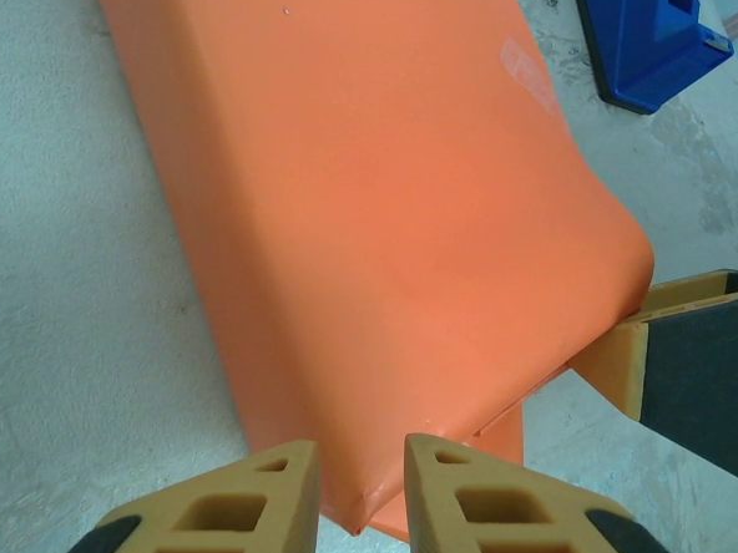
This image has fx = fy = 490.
- What's the z-distance of the point at (599, 233) from the camera? Answer in inches.
- 7.4 inches
- Compare the point at (676, 177) with the point at (540, 171): which one is closer to the camera?
- The point at (540, 171)
- Guess how far the point at (60, 432) is from the lens. Answer in inches.
- 5.7 inches
